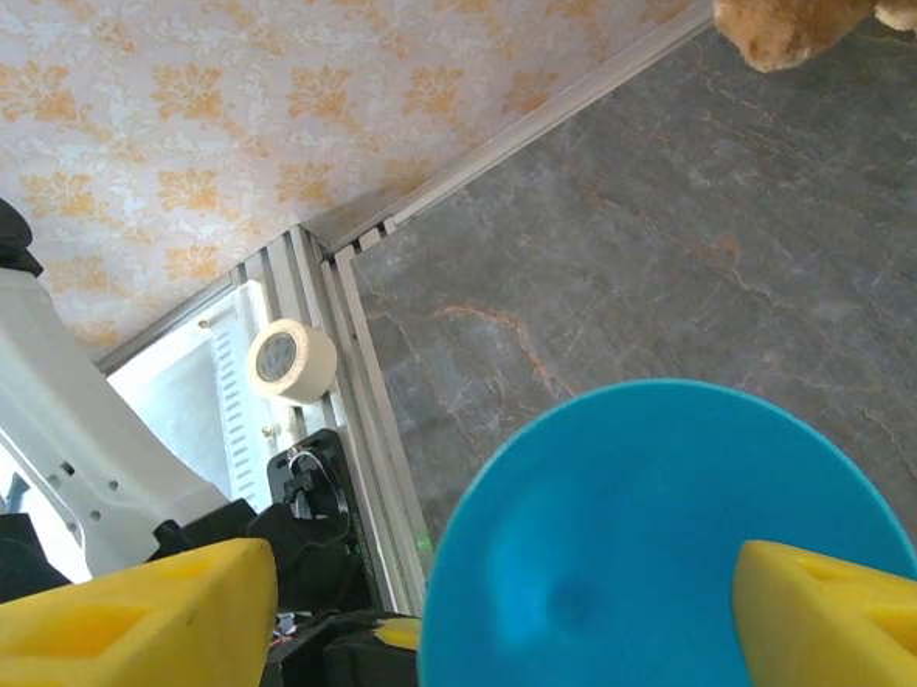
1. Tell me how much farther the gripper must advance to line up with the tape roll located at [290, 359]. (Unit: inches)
Approximately 14.5 inches.
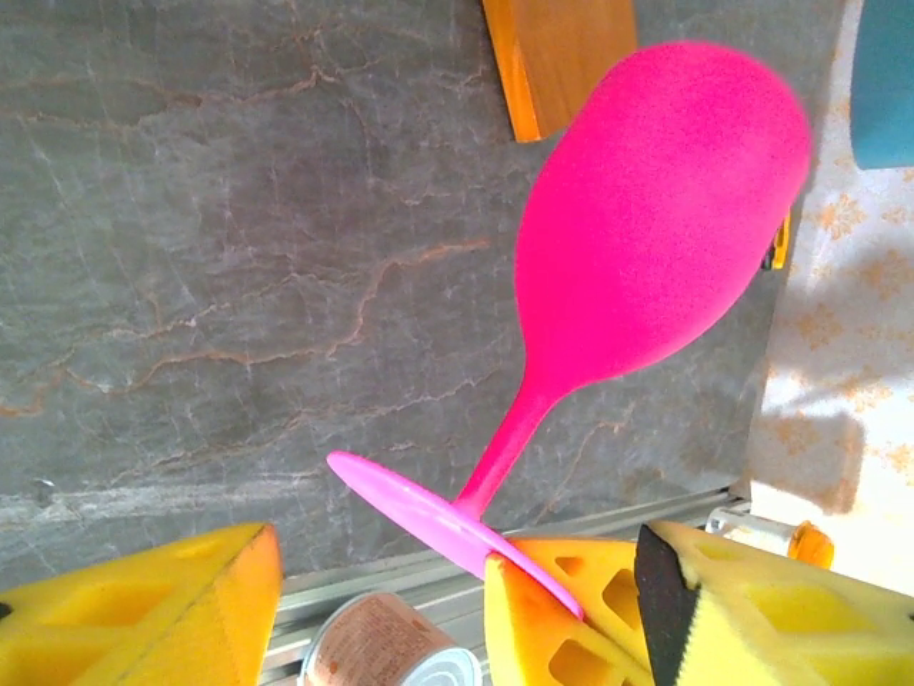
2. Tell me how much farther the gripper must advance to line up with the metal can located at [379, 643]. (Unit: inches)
Approximately 4.6 inches.
